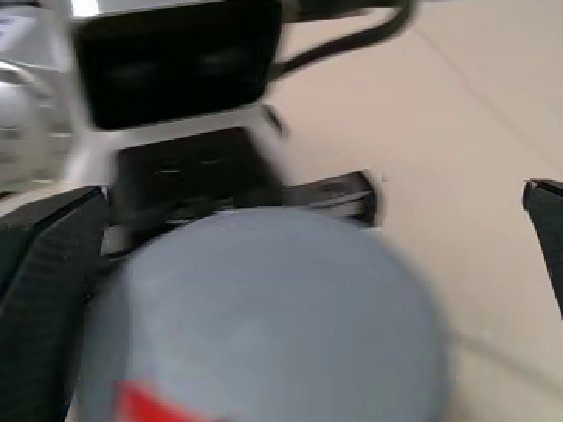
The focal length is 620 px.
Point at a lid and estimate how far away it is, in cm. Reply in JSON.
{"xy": [261, 397], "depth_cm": 7.3}
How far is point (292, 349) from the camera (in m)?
0.080
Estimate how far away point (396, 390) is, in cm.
7.7
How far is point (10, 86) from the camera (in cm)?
21.2
